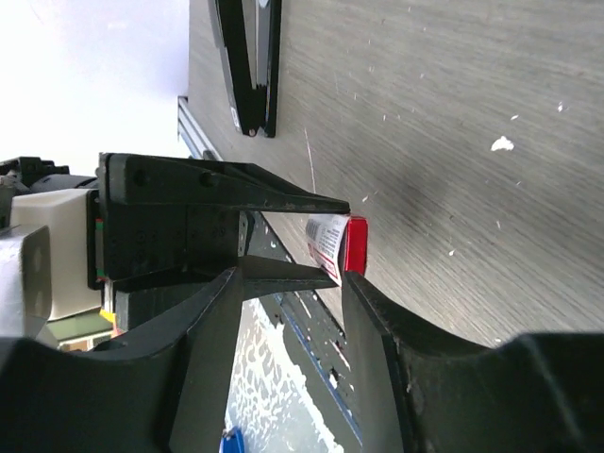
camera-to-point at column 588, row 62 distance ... 0.137 m
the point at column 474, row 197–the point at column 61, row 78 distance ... 0.679 m
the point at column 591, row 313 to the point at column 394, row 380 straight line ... 0.127 m
